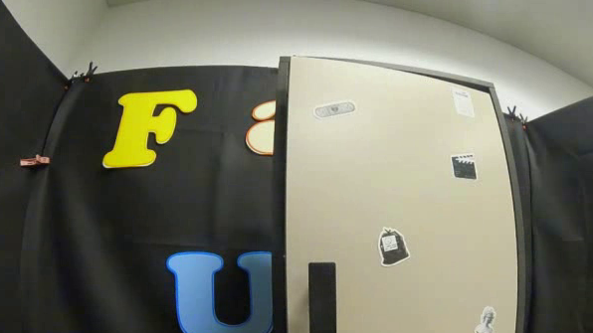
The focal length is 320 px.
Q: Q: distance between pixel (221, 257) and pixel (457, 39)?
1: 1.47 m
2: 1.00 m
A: 1
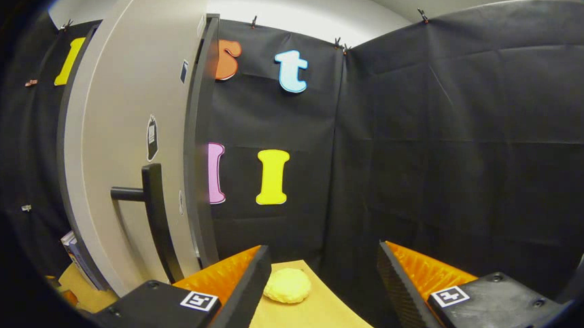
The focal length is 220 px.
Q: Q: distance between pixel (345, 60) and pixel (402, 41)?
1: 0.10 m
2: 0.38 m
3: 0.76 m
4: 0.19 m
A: 2
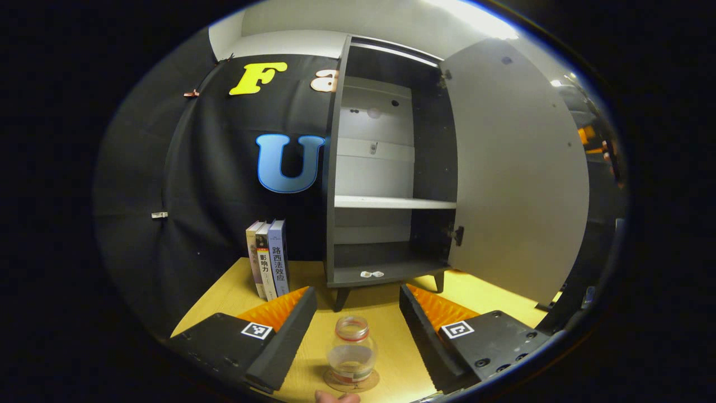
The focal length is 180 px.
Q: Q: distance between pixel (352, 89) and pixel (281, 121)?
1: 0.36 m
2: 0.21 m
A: 1
